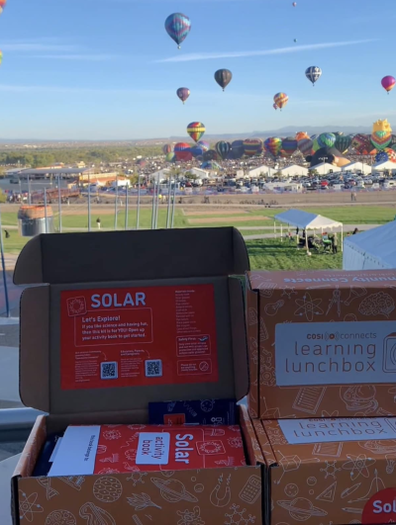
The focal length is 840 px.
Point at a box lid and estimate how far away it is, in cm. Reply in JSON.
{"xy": [127, 273], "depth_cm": 105.1}
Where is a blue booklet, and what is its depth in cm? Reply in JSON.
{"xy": [194, 412], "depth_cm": 102.3}
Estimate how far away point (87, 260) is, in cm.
104.8
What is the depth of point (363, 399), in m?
1.00
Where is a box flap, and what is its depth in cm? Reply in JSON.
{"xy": [131, 255], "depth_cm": 105.0}
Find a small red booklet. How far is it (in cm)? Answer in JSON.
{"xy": [148, 448], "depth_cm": 95.2}
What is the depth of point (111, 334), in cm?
103.6
